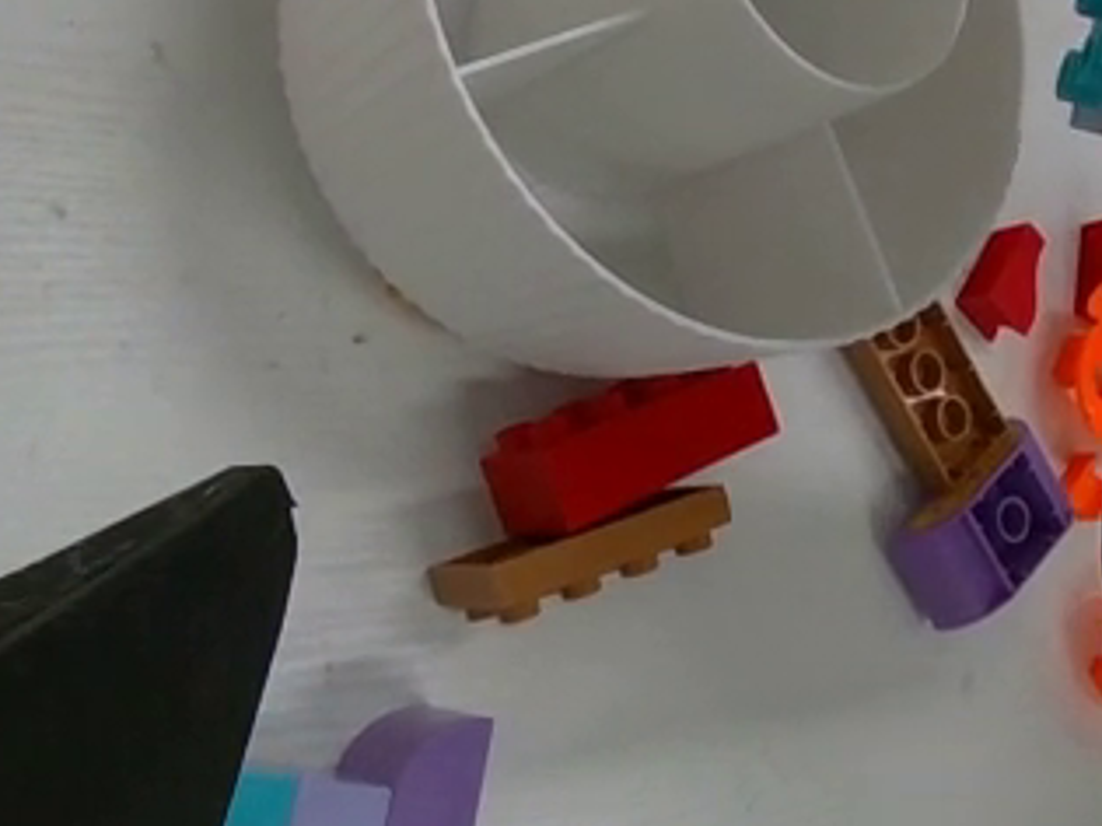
1. How long is the purple brick at x=984, y=537, measured along its longest visible side?
Options: 5.7 cm | 2.8 cm
5.7 cm
2. Please report the distance between the lens and the purple brick at x=984, y=537.
Options: 38.4 cm | 21.1 cm
38.4 cm
